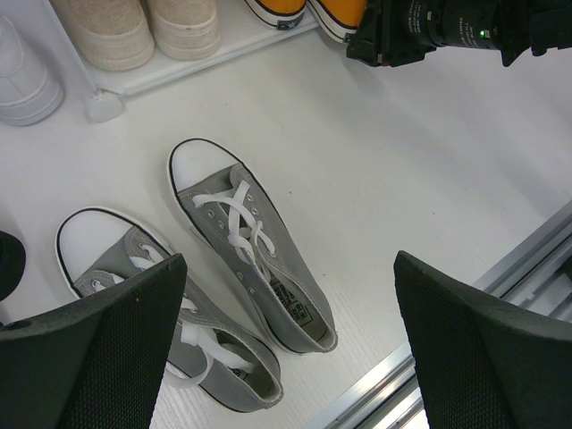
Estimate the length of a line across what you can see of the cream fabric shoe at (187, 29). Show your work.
Real size: about 7.3 cm
Edge pixels: (153, 29), (218, 29)
Apparent size = 218 - 153 = 65 px
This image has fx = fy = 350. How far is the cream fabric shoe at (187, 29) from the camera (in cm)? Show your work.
Distance from the camera = focal length * real size / apparent size = 350 * 7.3 / 65 = 39.3 cm
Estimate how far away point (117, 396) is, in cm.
9.1
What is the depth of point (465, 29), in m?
0.293
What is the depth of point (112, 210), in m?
0.358
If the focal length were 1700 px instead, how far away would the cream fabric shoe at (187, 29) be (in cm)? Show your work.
Distance from the camera = focal length * real size / apparent size = 1700 * 7.3 / 65 = 190.9 cm
